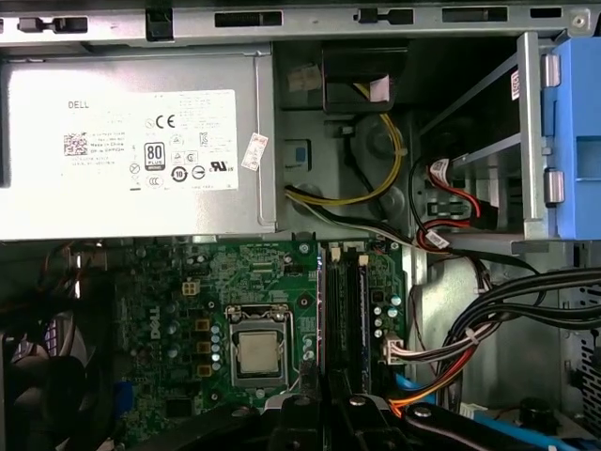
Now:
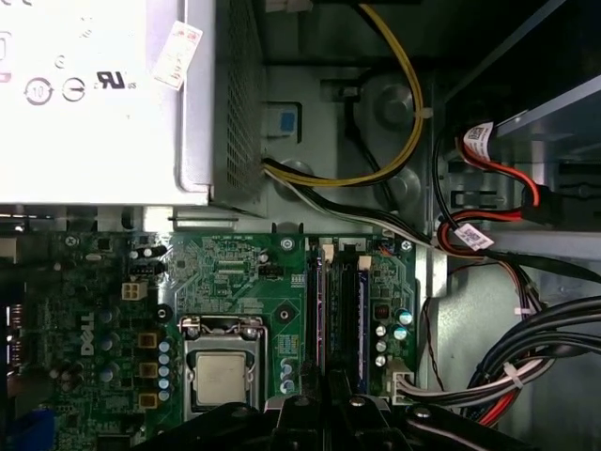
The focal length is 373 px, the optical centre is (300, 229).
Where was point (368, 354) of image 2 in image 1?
[369, 328]
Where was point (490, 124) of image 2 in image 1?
[447, 160]
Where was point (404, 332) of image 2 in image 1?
[395, 311]
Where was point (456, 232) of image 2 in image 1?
[426, 236]
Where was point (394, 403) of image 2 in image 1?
[389, 363]
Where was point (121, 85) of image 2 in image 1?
[224, 169]
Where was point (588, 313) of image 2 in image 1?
[518, 289]
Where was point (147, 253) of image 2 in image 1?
[200, 259]
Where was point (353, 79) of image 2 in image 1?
[349, 119]
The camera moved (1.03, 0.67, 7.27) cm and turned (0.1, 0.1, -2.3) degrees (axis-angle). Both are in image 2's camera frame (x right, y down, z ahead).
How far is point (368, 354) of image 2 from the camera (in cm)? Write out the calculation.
Match in image 1: (369, 328)
Lens distortion: small
Corrected for the turn = (369, 328) rotated by (-0.1, -0.1, 2.3) degrees = (364, 331)
Parallax in y = 331 - 354 = -23 px
Pixels from centre = 331 - 229 = 102 px
Depth = (focal length · move down - pixels from centre · move ahead) / parallax = (373 · 0.67 - 102 · 7.27) / (-23) = (249.91 - 741.54) / (-23) = -491.63 / (-23) = 21.4 cm
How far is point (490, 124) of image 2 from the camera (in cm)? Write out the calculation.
Match in image 1: (447, 160)
Lens distortion: small
Corrected for the turn = (447, 160) rotated by (-0.1, -0.1, 2.3) degrees = (449, 167)
Parallax in y = 167 - 124 = 43 px
Pixels from centre = 167 - 229 = -62 px
Depth = (focal length · move down - pixels from centre · move ahead) / parallax = (373 · 0.67 - (-62) · 7.27) / 43 = (249.91 - (-450.74)) / 43 = 700.65 / 43 = 16.3 cm
